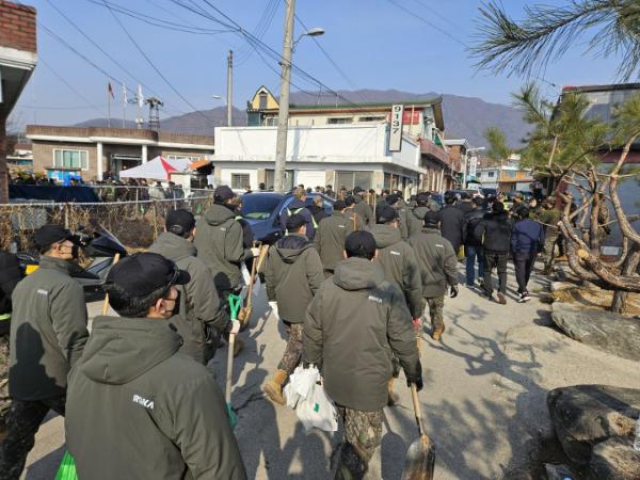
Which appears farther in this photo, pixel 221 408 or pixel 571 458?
pixel 571 458

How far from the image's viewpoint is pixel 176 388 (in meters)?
1.45

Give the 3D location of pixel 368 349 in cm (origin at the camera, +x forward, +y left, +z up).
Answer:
(278, -33, -74)

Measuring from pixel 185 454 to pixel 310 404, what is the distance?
172 centimetres

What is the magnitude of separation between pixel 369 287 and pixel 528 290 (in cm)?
792

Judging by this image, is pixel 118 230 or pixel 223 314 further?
pixel 118 230

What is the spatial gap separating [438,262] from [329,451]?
3224 mm

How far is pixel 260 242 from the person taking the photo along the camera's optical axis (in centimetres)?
859

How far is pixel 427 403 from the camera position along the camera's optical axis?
14.3 ft

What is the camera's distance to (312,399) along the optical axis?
309 centimetres

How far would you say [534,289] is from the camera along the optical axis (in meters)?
9.33

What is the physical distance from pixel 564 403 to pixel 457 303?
4693 mm

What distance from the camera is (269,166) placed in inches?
869

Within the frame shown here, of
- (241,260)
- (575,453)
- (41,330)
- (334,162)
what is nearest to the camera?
(41,330)

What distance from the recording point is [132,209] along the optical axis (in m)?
12.5

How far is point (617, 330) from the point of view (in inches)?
226

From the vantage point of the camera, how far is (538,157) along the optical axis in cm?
581

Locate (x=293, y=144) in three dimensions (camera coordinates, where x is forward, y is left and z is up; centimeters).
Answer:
(2162, 138, 503)

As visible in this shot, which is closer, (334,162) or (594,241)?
(594,241)

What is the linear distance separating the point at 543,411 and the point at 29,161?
59244 millimetres

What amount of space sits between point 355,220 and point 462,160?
50.1 m

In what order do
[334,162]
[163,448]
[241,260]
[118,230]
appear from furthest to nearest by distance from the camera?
1. [334,162]
2. [118,230]
3. [241,260]
4. [163,448]

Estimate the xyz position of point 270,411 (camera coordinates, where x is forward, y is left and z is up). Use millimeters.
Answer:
(4109, 497, -1715)
